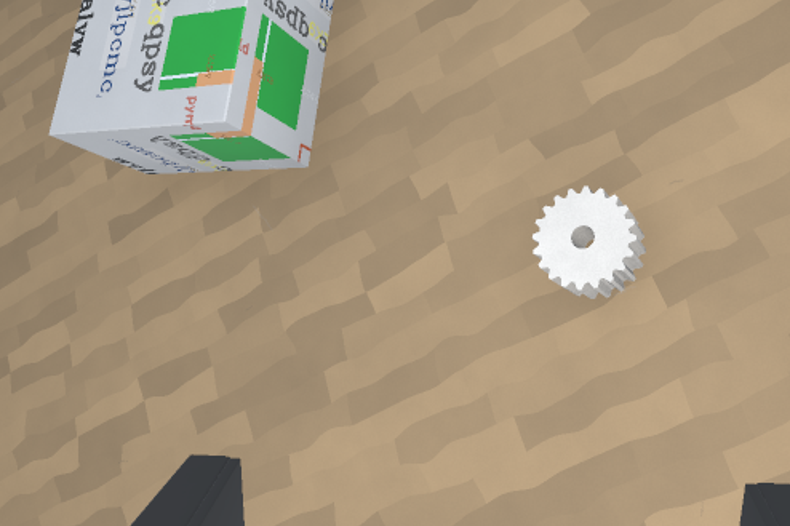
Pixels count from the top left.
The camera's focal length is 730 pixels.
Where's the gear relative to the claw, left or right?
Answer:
right
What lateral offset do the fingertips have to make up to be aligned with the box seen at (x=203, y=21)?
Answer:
left 14.2 centimetres
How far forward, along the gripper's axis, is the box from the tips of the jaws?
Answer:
approximately 25.2 centimetres
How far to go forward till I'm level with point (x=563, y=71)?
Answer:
approximately 24.9 centimetres
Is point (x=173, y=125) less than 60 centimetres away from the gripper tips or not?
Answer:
yes
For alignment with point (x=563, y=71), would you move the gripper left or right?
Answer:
right
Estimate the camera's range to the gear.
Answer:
approximately 30.2 centimetres
